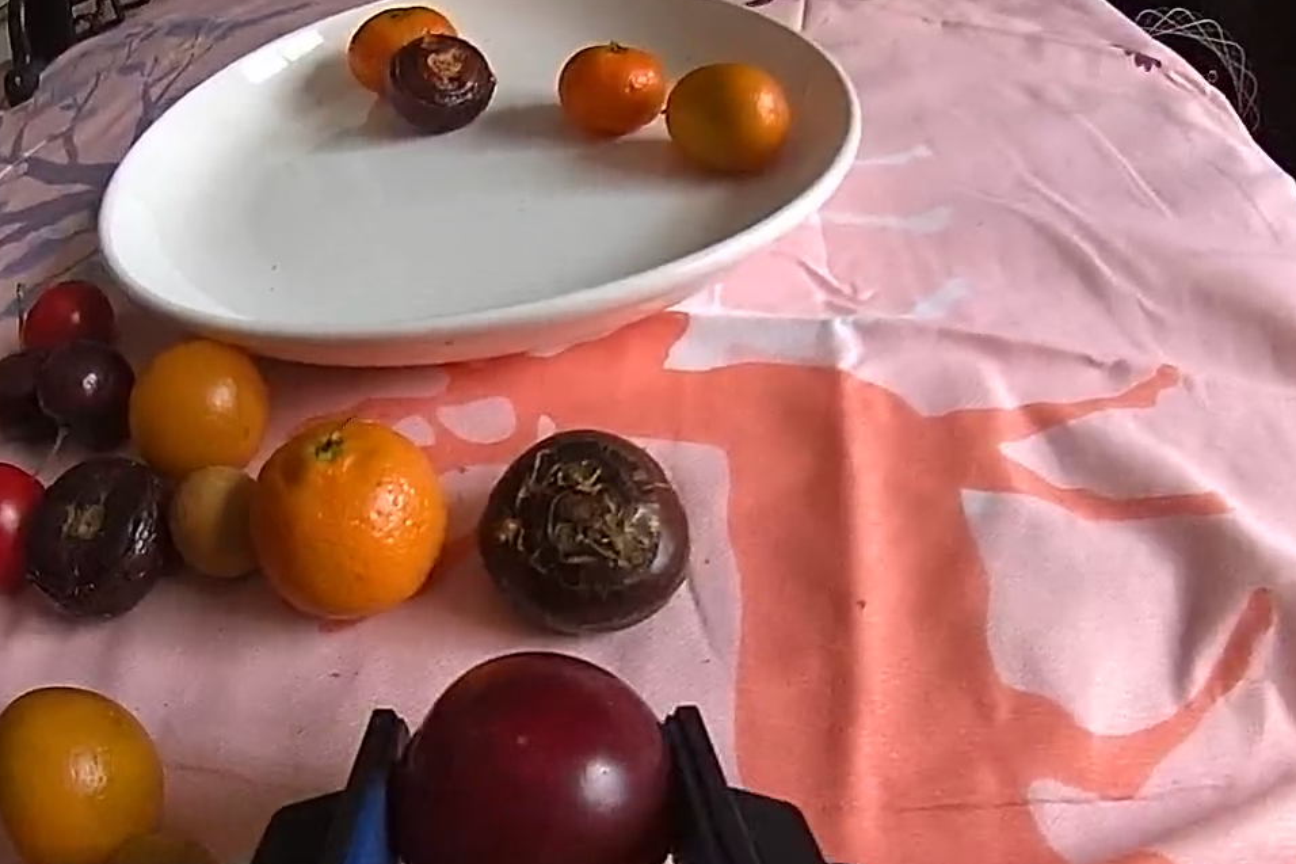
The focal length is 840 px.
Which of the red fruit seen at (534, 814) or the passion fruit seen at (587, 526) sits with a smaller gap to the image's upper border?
the passion fruit
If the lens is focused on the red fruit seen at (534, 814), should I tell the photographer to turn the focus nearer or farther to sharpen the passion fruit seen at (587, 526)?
farther
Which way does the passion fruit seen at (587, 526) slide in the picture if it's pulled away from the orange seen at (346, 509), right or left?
right
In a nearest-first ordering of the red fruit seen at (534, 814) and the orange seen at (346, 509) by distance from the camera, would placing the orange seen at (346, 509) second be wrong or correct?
correct
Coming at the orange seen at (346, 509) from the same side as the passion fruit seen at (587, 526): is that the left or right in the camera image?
right
